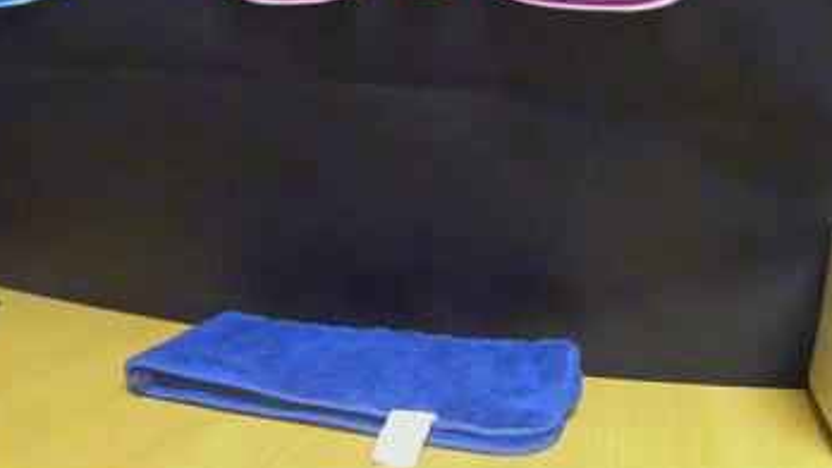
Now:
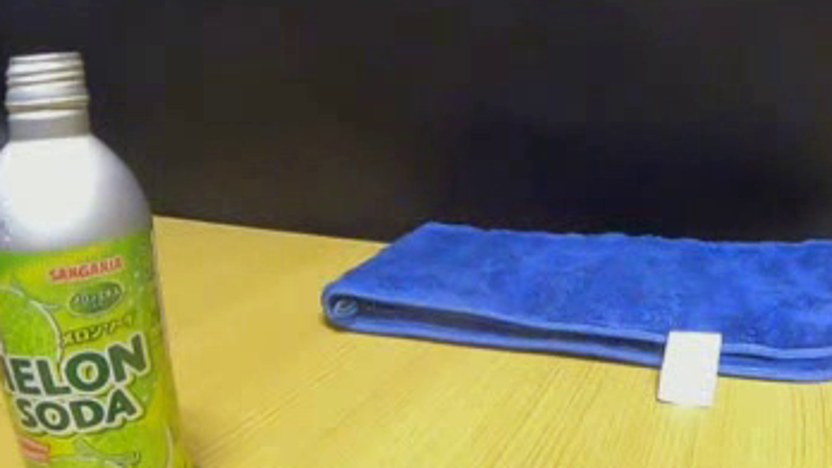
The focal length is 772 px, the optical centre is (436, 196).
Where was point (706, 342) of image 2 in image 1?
[420, 419]
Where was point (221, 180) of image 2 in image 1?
[58, 261]
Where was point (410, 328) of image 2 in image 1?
[190, 396]
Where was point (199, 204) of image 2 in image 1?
[38, 281]
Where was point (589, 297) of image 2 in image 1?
[337, 379]
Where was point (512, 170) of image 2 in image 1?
[290, 270]
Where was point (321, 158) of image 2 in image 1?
[136, 251]
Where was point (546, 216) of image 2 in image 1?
[318, 309]
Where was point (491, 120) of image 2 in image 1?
[273, 227]
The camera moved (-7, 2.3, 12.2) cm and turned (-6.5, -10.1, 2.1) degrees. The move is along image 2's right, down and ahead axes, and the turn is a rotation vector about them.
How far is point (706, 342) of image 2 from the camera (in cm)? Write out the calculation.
Match in image 1: (420, 419)
Lens distortion: too large to triangulate
Depth by eye: about 43.7 cm
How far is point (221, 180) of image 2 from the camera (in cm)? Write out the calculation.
Match in image 1: (58, 261)
Lens distortion: too large to triangulate
Depth by eye: about 73.1 cm
